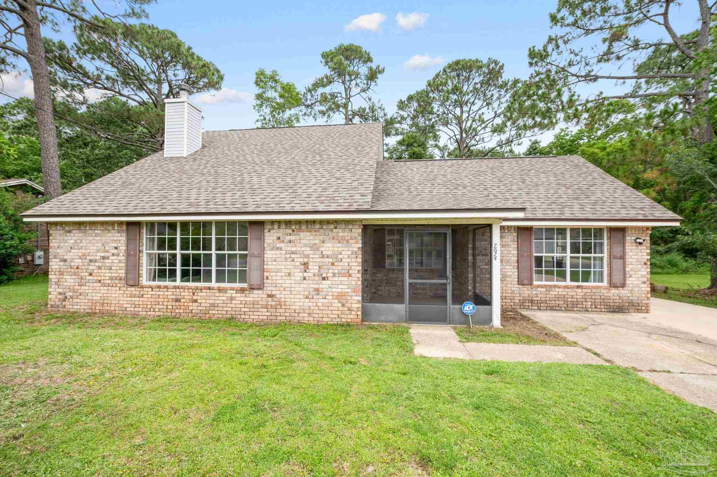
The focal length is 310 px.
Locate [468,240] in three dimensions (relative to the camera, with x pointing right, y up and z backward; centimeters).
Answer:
(313, -6, -872)

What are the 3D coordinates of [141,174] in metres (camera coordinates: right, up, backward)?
(-6.62, 1.95, -9.35)

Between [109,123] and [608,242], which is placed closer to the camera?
[608,242]

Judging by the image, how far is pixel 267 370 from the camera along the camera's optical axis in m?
4.38

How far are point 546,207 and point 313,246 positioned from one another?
21.1ft

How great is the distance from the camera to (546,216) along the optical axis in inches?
315

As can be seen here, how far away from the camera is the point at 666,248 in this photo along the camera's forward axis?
11.4 m

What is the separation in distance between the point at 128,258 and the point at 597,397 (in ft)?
31.0

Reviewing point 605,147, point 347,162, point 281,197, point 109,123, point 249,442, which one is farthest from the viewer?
point 605,147

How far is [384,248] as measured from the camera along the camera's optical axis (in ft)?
32.0

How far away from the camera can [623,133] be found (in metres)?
19.4

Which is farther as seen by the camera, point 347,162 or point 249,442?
point 347,162

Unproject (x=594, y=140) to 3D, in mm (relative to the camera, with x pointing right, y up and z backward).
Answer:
(16897, 6979, -21844)

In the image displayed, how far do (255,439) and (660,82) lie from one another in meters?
19.5

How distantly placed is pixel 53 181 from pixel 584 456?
18.0 metres

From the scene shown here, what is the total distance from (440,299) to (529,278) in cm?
264

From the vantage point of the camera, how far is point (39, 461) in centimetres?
260

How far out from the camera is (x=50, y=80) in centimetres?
1516

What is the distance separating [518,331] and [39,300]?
43.2 ft

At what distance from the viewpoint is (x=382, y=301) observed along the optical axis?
28.6 feet

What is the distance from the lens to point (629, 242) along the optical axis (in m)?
8.14

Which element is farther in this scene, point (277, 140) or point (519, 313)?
point (277, 140)

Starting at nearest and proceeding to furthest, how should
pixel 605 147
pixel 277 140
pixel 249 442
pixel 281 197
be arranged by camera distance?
pixel 249 442 → pixel 281 197 → pixel 277 140 → pixel 605 147
